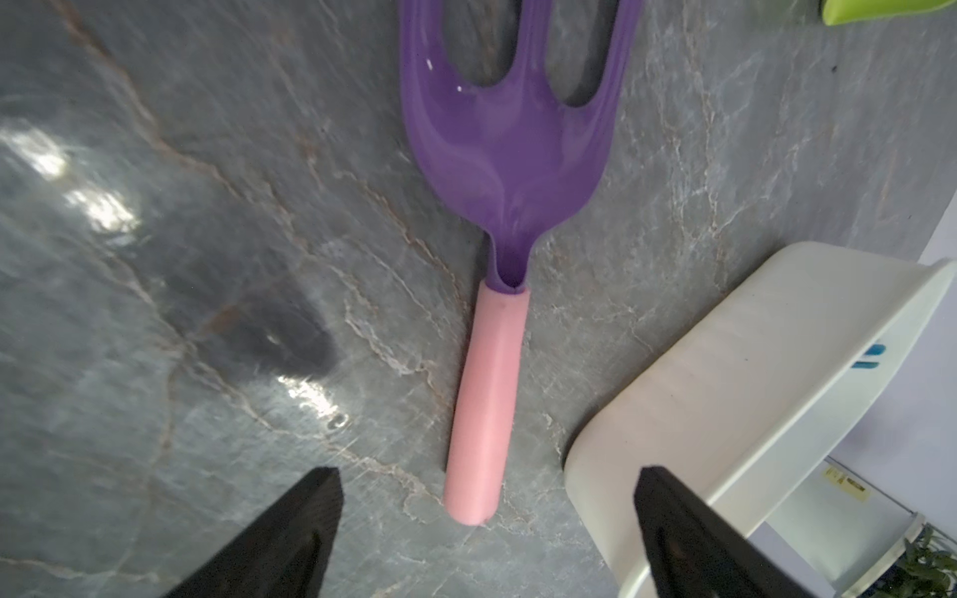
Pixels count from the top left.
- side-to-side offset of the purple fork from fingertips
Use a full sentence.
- The left-right offset of the purple fork with respect to the end effector is 8mm right.
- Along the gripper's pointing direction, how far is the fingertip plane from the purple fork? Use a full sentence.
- In the pointing direction, the distance still to close between the jaws and the purple fork is 44mm.
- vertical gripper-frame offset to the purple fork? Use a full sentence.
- According to the wrist camera, the purple fork sits relative to the claw's center line at 78mm up.
